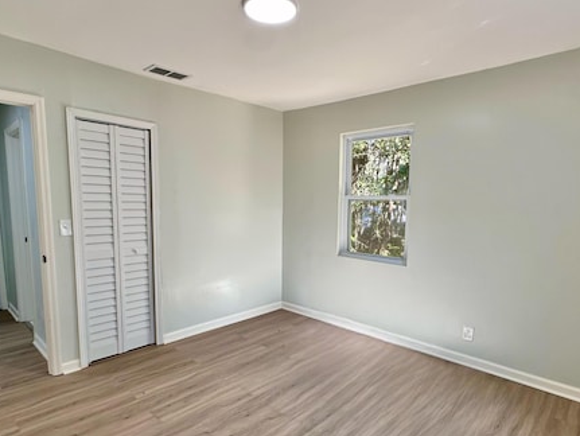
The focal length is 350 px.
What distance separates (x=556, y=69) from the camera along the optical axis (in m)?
2.39

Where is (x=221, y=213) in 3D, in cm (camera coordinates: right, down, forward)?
(-72, -4, 386)

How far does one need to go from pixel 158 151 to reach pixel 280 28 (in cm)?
168

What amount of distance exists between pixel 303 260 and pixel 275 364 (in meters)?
1.48

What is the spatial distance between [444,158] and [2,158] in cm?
477

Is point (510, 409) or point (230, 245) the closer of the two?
point (510, 409)

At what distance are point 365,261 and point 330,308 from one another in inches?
29.6

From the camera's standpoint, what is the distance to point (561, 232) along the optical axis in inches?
93.1

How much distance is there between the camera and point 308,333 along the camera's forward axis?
3.68 metres

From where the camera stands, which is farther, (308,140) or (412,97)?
(308,140)

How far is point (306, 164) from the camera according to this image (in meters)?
4.15

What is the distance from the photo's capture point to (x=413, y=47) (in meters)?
2.40

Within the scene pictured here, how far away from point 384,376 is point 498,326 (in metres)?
1.01

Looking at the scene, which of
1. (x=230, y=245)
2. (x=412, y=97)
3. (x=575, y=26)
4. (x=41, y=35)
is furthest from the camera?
(x=230, y=245)

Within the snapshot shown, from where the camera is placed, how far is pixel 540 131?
8.05 feet

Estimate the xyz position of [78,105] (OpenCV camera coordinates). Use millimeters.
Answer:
(-1612, -856, 2891)

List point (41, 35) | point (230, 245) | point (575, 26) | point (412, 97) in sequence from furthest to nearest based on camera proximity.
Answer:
point (230, 245), point (412, 97), point (41, 35), point (575, 26)

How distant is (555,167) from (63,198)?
3.65m

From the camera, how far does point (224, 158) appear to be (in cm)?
384

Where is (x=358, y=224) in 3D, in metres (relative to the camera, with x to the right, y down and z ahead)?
(0.77, 0.08, 3.81)

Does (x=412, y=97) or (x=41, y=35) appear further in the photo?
(x=412, y=97)

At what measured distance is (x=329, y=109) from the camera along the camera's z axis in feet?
12.8

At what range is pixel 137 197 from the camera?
3257 millimetres
